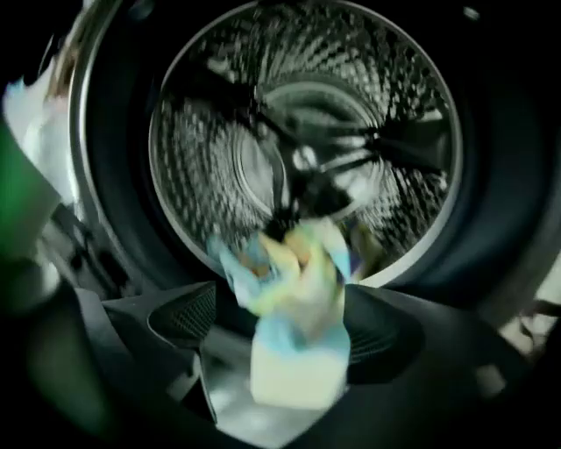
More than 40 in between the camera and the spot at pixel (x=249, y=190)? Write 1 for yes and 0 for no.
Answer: 0
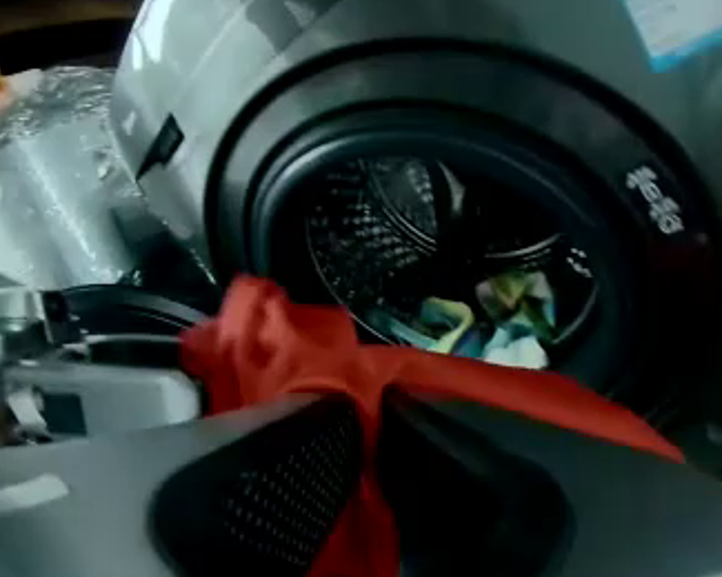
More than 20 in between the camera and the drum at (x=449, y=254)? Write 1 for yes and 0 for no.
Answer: 1
